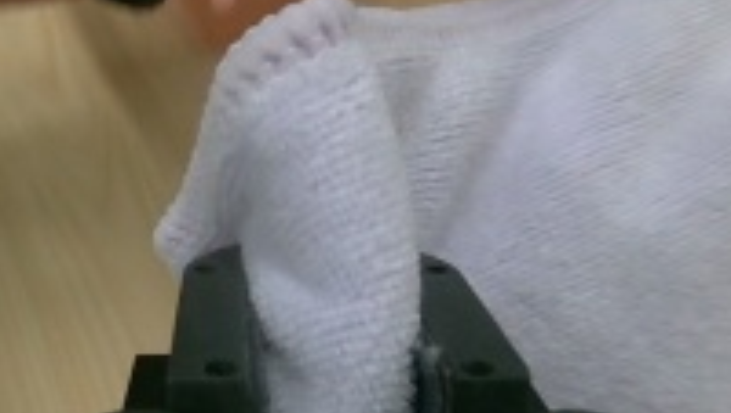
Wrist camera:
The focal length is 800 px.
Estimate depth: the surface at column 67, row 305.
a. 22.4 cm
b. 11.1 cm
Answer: a.
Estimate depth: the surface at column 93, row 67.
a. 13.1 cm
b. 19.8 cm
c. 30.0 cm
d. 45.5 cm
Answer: c.
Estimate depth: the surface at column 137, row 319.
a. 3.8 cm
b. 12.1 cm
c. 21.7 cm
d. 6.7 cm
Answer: c.
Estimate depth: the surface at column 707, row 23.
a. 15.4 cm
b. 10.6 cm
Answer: a.
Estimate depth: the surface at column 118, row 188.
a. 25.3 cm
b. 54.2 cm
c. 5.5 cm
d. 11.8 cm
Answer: a.
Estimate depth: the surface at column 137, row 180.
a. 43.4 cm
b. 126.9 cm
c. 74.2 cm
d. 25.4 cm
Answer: d.
